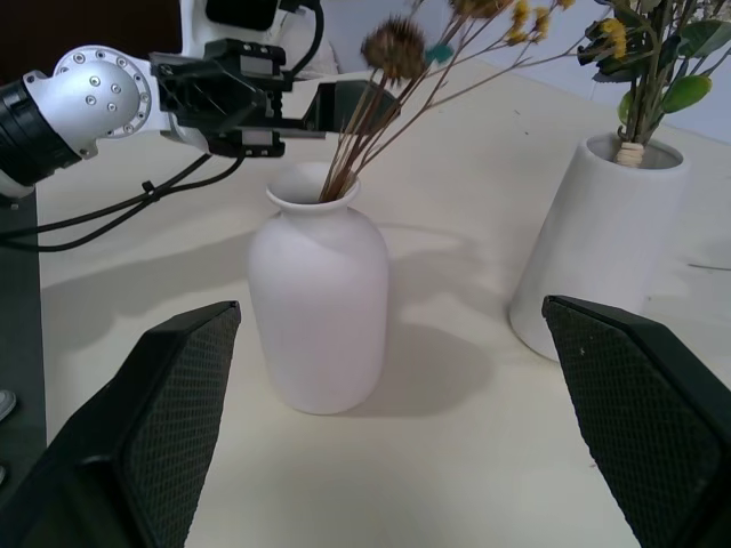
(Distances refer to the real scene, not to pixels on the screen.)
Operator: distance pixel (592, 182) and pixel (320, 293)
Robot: approx. 15.0cm
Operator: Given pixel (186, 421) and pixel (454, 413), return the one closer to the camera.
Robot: pixel (186, 421)
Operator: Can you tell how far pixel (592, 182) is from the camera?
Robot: approx. 23.0cm
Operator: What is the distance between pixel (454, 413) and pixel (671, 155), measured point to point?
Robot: approx. 18.1cm
